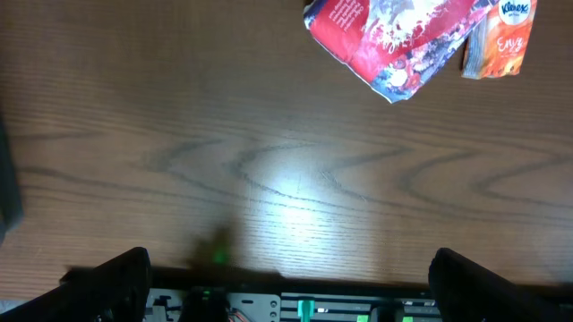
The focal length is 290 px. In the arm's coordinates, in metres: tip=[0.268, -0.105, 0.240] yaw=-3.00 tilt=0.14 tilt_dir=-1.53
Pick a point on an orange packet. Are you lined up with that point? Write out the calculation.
Orange packet: at (498, 39)
Going straight down, the gripper lands at: (285, 121)
Offset right in the picture ≈ 0.197 m
Offset up in the picture ≈ 0.086 m
Picture right, in the arm's axes = (cos(yaw), sin(yaw)) = (cos(-3.00), sin(-3.00)) = (-0.990, -0.141)
Picture up, in the arm's axes = (-sin(yaw), cos(yaw)) = (0.141, -0.990)
Move = offset right × picture right + offset up × picture up = 0.197 × (-0.990, -0.141) + 0.086 × (0.141, -0.990) = (-0.183, -0.113) m
New position = tip + move = (0.268, -0.105) + (-0.183, -0.113) = (0.085, -0.218) m
Length of the move = √((-0.183)² + (-0.113)²) = 0.215 m
Lined up (within 0.02 m)? 0.215 ≥ 0.02, so no
